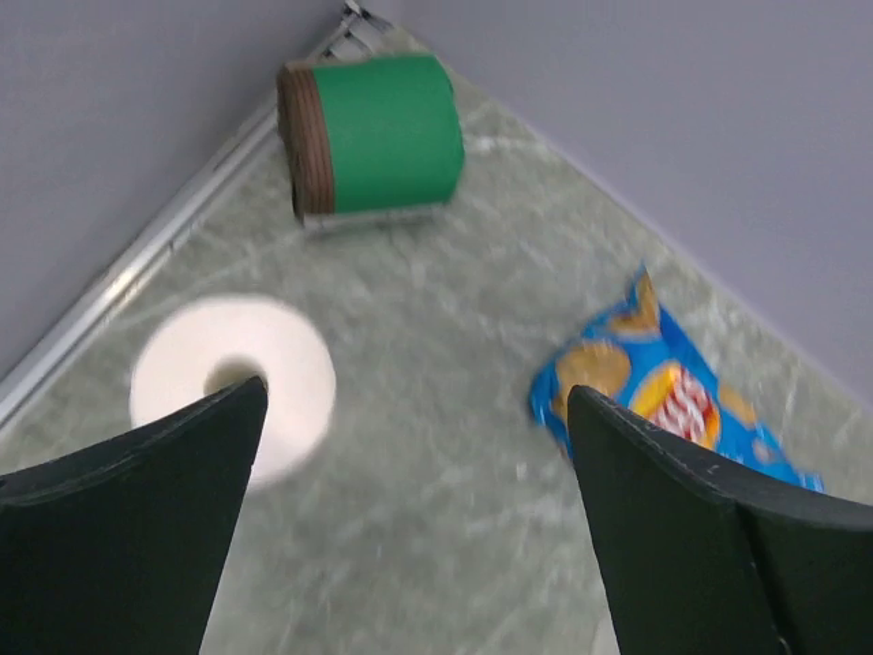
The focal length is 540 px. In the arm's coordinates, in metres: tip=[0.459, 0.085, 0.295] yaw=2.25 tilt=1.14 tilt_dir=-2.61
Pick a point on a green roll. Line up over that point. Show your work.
Green roll: pixel (371, 128)
Going straight down, the gripper lands at: (331, 427)
Gap right in the image ≈ 0.012 m
Gap up in the image ≈ 0.195 m
Image right, in the arm's axes = (cos(yaw), sin(yaw)) = (cos(2.25), sin(2.25)) = (-0.628, 0.778)
Image up, in the arm's axes = (-sin(yaw), cos(yaw)) = (-0.778, -0.628)
Move = gap right × image right + gap up × image up = 0.012 × (-0.628, 0.778) + 0.195 × (-0.778, -0.628) = (-0.159, -0.113) m
Goal = tip + move = (0.459, 0.085) + (-0.159, -0.113) = (0.300, -0.028) m
Distance to move = √((-0.159)² + (-0.113)²) = 0.195 m
Already lined up (within 0.02 m)? 0.195 ≥ 0.02, so no
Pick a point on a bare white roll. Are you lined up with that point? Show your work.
Bare white roll: pixel (223, 340)
Going straight down, the gripper lands at: (331, 427)
Gap right in the image ≈ -0.065 m
Gap up in the image ≈ 0.046 m
Image right, in the arm's axes = (cos(yaw), sin(yaw)) = (cos(2.25), sin(2.25)) = (-0.628, 0.778)
Image up, in the arm's axes = (-sin(yaw), cos(yaw)) = (-0.778, -0.628)
Move = gap right × image right + gap up × image up = -0.065 × (-0.628, 0.778) + 0.046 × (-0.778, -0.628) = (0.005, -0.079) m
Goal = tip + move = (0.459, 0.085) + (0.005, -0.079) = (0.464, 0.006) m
Distance to move = √(0.005² + (-0.079)²) = 0.079 m
Lined up (within 0.02 m)? 0.079 ≥ 0.02, so no
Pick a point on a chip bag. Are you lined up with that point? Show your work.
Chip bag: pixel (632, 354)
Going straight down, the gripper lands at: (331, 427)
Gap right in the image ≈ 0.244 m
Gap up in the image ≈ 0.070 m
Image right, in the arm's axes = (cos(yaw), sin(yaw)) = (cos(2.25), sin(2.25)) = (-0.628, 0.778)
Image up, in the arm's axes = (-sin(yaw), cos(yaw)) = (-0.778, -0.628)
Move = gap right × image right + gap up × image up = 0.244 × (-0.628, 0.778) + 0.070 × (-0.778, -0.628) = (-0.208, 0.146) m
Goal = tip + move = (0.459, 0.085) + (-0.208, 0.146) = (0.251, 0.231) m
Distance to move = √((-0.208)² + 0.146²) = 0.254 m
Lined up (within 0.02 m)? 0.254 ≥ 0.02, so no
